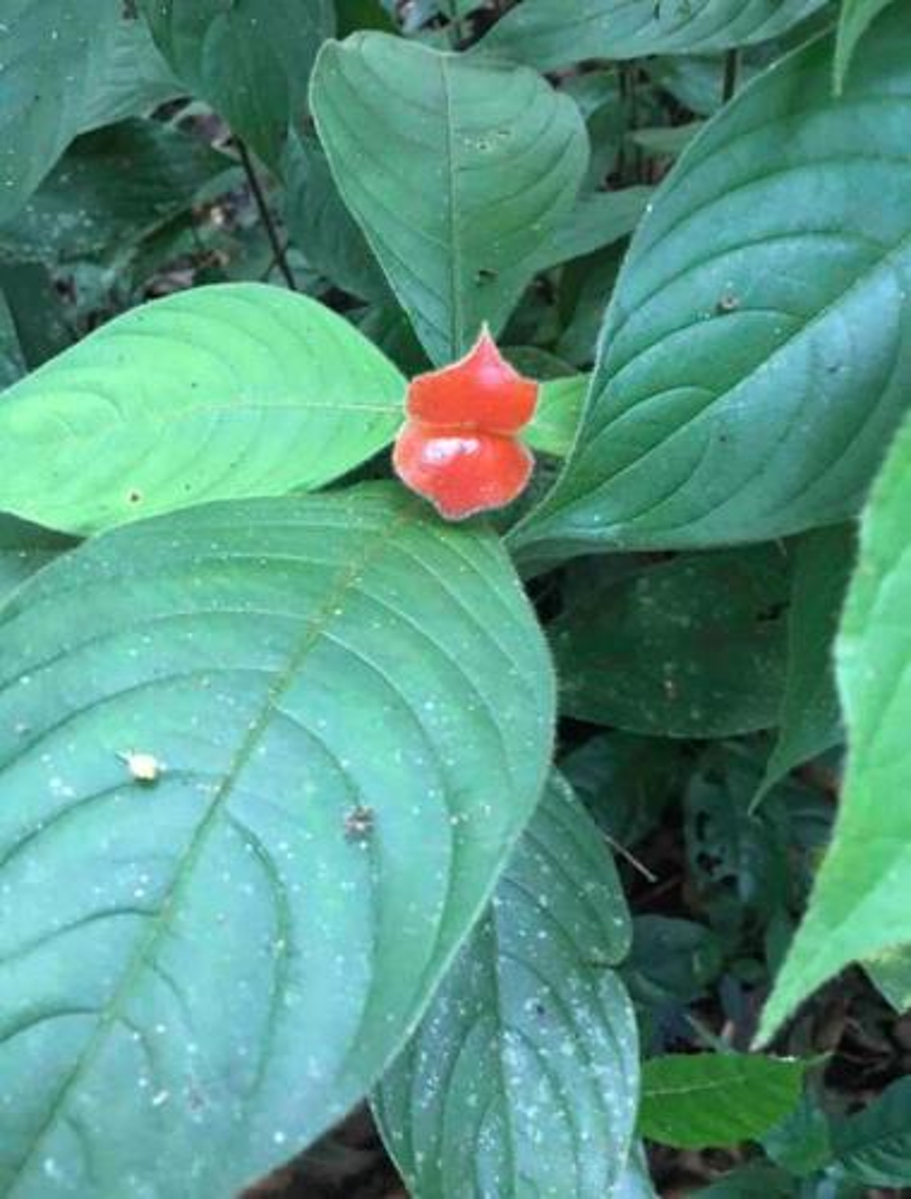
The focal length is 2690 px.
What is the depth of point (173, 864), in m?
0.610
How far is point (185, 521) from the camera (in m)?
0.688
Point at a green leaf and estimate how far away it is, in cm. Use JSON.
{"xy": [449, 176], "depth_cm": 78.1}
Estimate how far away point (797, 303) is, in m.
0.673
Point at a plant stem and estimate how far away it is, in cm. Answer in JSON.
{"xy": [264, 214], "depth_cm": 100.5}
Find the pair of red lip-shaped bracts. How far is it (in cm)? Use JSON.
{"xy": [468, 432], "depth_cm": 69.8}
